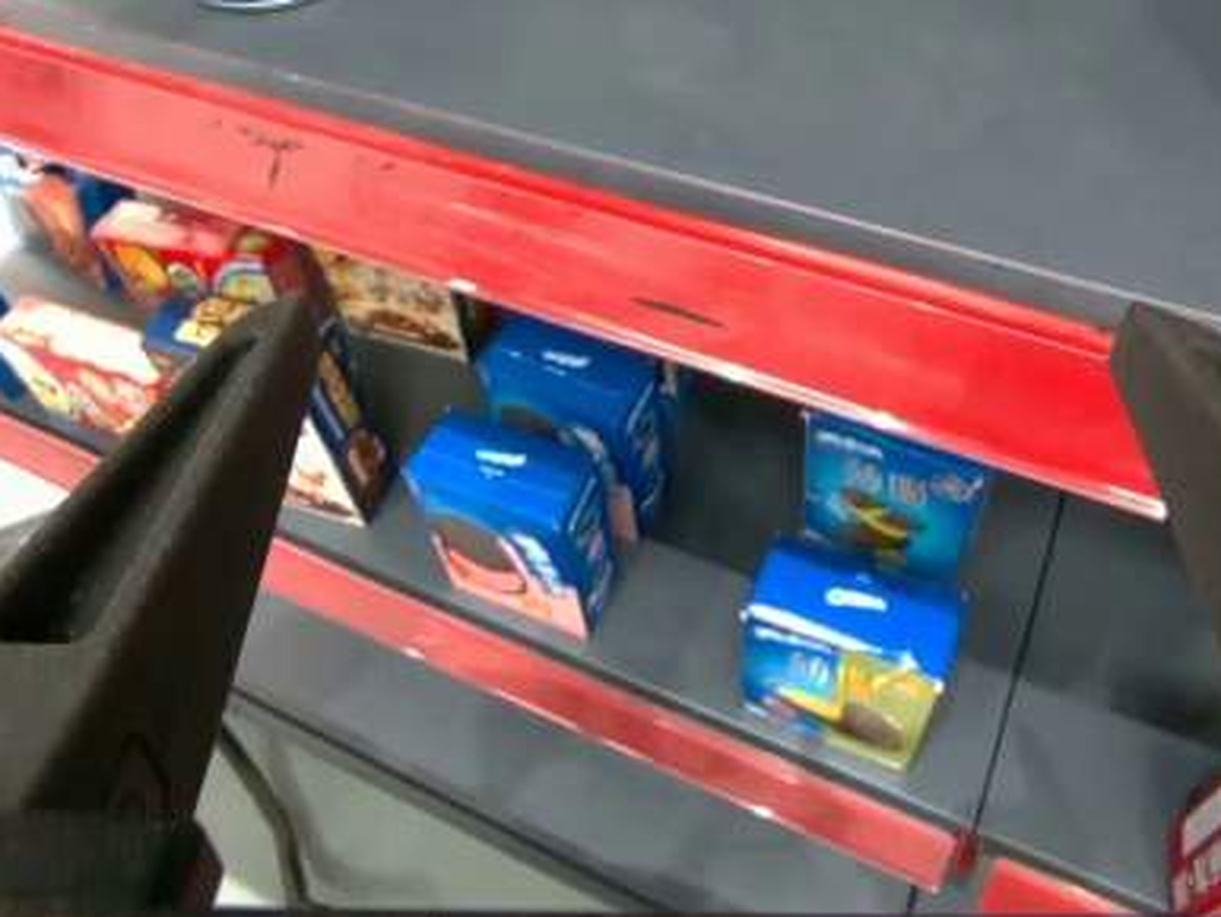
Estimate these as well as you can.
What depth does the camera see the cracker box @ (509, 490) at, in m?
0.537 m
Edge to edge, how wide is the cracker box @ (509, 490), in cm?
12.2 cm
